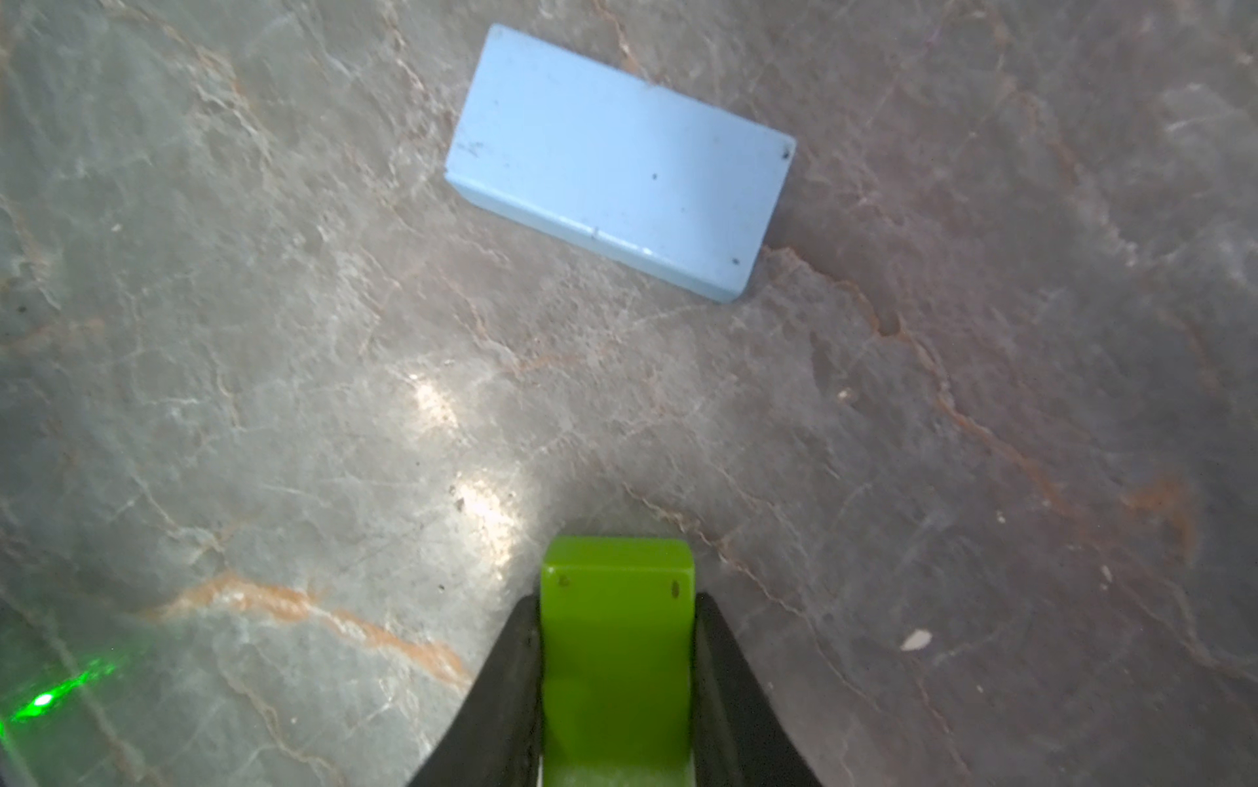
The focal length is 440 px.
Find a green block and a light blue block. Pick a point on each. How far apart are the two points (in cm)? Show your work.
Green block: pixel (618, 585), depth ≈ 8.4 cm
Light blue block: pixel (596, 157), depth ≈ 8.2 cm
Gap across the image ≈ 7.5 cm
Depth gap = 8.4 − 8.2 = 0.2 cm
Distance = √(gap across the image² + depth gap²) = √(7.5² + 0.2²) = 7.5 cm
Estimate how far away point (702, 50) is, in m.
0.095
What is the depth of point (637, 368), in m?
0.098
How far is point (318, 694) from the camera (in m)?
0.103
